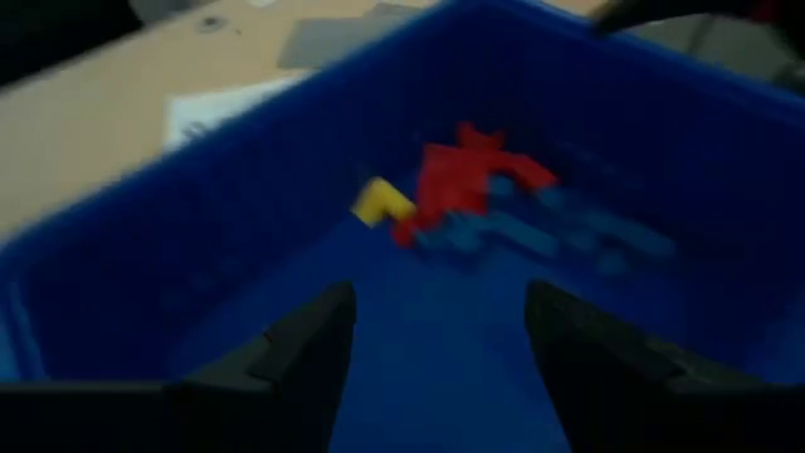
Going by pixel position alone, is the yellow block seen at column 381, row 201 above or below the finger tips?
above

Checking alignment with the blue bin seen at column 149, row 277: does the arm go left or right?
left

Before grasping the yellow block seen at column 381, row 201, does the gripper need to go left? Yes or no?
yes

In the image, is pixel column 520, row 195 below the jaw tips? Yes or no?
no

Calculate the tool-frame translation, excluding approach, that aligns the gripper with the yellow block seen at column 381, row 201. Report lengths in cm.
left by 4.3, then down by 9.3

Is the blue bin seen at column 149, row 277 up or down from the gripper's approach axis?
down

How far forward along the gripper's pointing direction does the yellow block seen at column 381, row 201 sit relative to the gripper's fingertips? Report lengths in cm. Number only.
41.8

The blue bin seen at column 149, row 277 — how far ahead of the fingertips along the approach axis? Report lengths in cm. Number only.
25.8

